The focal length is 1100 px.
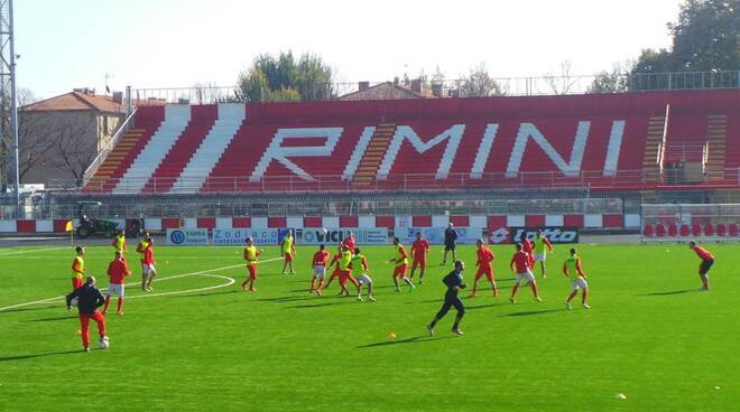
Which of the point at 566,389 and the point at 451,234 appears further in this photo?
the point at 451,234

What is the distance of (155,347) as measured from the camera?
26031 millimetres

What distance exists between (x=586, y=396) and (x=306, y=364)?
6428 mm

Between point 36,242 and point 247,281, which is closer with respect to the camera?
point 247,281

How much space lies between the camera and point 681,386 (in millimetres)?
20156

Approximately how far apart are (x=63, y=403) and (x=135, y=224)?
5490 cm

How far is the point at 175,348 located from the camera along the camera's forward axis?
84.6 feet

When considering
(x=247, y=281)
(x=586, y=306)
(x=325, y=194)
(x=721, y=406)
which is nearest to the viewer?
(x=721, y=406)

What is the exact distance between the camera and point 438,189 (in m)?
74.7

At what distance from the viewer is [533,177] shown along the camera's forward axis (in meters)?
74.9

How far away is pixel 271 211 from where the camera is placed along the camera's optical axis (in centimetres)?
7138

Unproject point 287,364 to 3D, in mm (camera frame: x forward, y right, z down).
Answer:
(23375, -1750, 3368)

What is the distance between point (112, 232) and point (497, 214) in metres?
26.0

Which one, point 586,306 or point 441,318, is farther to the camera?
point 586,306

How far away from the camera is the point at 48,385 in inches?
842

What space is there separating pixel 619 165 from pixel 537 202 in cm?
1070

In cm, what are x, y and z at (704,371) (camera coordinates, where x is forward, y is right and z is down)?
(2155, 655, 324)

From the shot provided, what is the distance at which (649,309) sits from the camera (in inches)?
1236

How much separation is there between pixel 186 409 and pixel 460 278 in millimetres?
9016

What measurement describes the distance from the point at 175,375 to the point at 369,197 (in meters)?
50.7

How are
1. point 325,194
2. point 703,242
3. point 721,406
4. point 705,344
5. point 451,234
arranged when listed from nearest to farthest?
point 721,406 → point 705,344 → point 451,234 → point 703,242 → point 325,194

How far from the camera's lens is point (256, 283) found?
42094mm

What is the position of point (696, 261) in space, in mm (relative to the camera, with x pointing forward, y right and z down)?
(47875, 14212, 2413)
